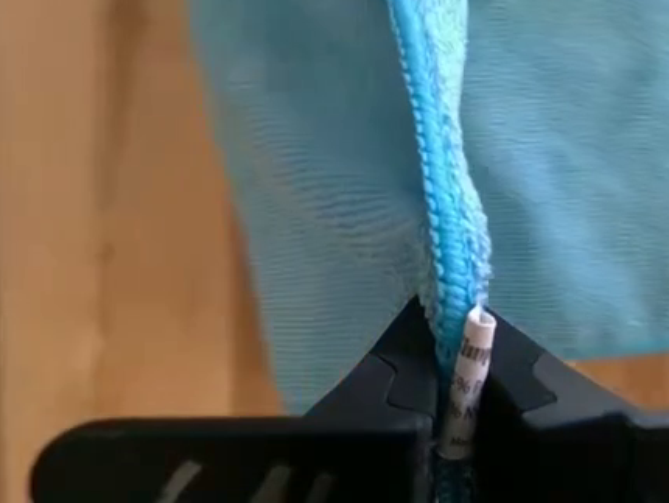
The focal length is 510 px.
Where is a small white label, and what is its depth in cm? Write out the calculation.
Location: (479, 323)
Endpoints: (452, 458), (483, 309)
Size in the image = sqrt((483 - 452)^2 + (458 - 309)^2) = 152 px
Actual size ≈ 2.3 cm
Depth = focal length * actual size / size in the image = 510 * 2.3 / 152 = 7.7 cm
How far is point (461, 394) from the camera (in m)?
0.072
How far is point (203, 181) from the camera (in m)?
0.184
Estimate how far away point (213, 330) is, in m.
0.189
